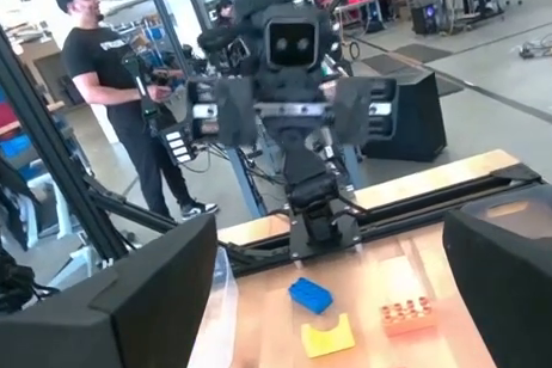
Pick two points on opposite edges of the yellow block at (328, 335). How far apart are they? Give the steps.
True size ≈ 6.3 cm
Edge pixels: (304, 342), (350, 329)
Size in pixels = √((350 - 304)² + (342 - 329)²) = 48 px
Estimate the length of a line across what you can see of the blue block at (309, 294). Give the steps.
True size ≈ 6.5 cm
Edge pixels: (292, 284), (328, 306)
Size in pixels = √((328 - 292)² + (306 - 284)²) = 42 px
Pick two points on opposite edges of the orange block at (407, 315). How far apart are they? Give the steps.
True size ≈ 6.2 cm
Edge pixels: (383, 322), (431, 310)
Size in pixels = √((431 - 383)² + (322 - 310)²) = 49 px
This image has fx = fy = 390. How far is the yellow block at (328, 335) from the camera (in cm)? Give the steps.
Depth = focal length × true size / size in pixels = 390 × 6.3 / 48 = 51.2 cm
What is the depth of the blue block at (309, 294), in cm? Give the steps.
Depth = focal length × true size / size in pixels = 390 × 6.5 / 42 = 60.4 cm
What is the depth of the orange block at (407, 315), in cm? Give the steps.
Depth = focal length × true size / size in pixels = 390 × 6.2 / 49 = 49.3 cm
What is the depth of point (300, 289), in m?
0.583
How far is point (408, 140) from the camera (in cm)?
256.8
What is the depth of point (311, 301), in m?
0.561
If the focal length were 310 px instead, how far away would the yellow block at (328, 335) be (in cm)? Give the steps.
Depth = focal length × true size / size in pixels = 310 × 6.3 / 48 = 40.7 cm
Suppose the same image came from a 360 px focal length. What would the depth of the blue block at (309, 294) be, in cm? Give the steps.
Depth = focal length × true size / size in pixels = 360 × 6.5 / 42 = 55.7 cm
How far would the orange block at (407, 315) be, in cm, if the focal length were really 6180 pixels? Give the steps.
Depth = focal length × true size / size in pixels = 6180 × 6.2 / 49 = 782.0 cm
